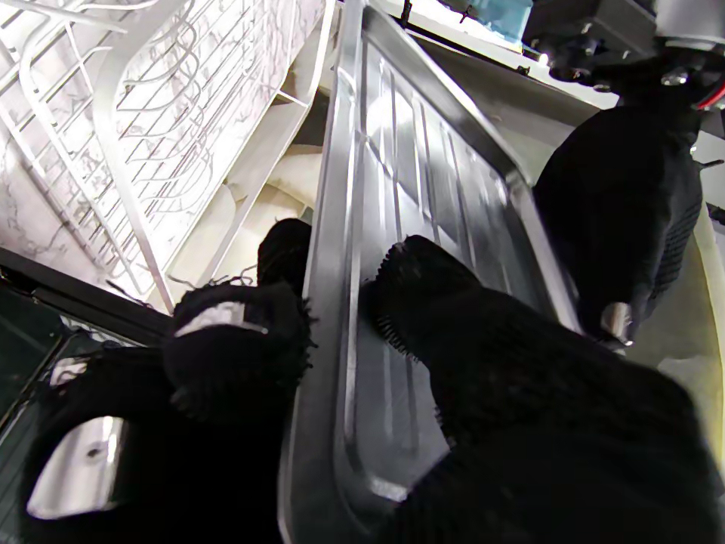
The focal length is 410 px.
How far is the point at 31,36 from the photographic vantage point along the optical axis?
219 millimetres

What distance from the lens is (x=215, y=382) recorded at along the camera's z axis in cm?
6.2

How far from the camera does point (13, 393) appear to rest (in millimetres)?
281

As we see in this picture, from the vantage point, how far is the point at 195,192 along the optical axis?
560mm

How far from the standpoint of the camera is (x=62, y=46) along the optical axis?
248 mm

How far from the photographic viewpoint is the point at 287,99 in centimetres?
81.0

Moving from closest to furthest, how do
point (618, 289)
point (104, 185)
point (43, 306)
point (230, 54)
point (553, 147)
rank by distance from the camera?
point (618, 289) → point (43, 306) → point (104, 185) → point (230, 54) → point (553, 147)

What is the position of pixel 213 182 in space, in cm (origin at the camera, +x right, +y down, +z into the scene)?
(-22.6, -13.5, 60.6)

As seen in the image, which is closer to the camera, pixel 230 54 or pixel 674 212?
pixel 674 212

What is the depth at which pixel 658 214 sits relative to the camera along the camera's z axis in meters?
0.19

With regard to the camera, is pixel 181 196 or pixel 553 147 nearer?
pixel 181 196

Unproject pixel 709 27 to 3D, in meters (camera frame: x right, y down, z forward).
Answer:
(0.144, -0.102, 0.184)

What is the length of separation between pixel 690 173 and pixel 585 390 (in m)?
0.20

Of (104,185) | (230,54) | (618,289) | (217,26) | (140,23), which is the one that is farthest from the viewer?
(230,54)

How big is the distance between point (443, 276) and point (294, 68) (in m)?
0.81

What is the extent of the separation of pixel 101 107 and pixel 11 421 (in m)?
0.25

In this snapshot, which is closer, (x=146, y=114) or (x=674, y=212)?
(x=674, y=212)

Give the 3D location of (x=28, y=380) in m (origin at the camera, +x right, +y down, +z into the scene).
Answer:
(-0.255, 0.083, 0.290)

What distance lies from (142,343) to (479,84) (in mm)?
1339

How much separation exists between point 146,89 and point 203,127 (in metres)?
0.15

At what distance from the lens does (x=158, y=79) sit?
36.6 centimetres

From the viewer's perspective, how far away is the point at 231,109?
567 millimetres

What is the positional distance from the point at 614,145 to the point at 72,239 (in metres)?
0.39
